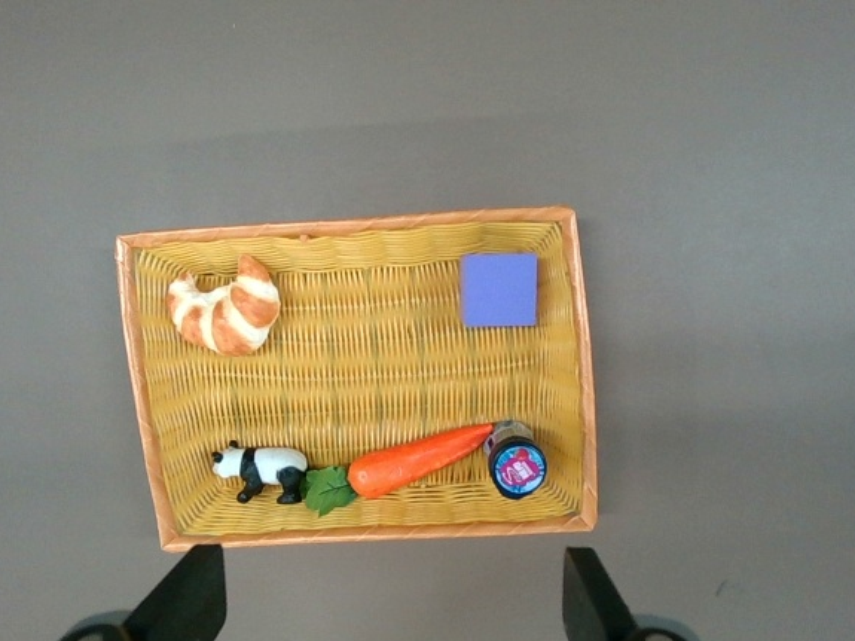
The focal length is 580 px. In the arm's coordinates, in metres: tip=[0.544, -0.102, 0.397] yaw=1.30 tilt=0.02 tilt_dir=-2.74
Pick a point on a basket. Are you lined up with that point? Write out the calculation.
Basket: pixel (370, 363)
Where the gripper would land: (424, 397)
Offset right in the picture ≈ -0.050 m
Offset up in the picture ≈ 0.034 m
Picture right, in the arm's axes = (cos(yaw), sin(yaw)) = (cos(1.30), sin(1.30)) = (0.267, 0.964)
Picture up, in the arm's axes = (-sin(yaw), cos(yaw)) = (-0.964, 0.267)
Move = offset right × picture right + offset up × picture up = -0.050 × (0.267, 0.964) + 0.034 × (-0.964, 0.267) = (-0.046, -0.039) m
Goal = tip + move = (0.544, -0.102) + (-0.046, -0.039) = (0.498, -0.141) m
Distance to move = √((-0.046)² + (-0.039)²) = 0.060 m
Lined up (within 0.02 m)? 0.060 ≥ 0.02, so no
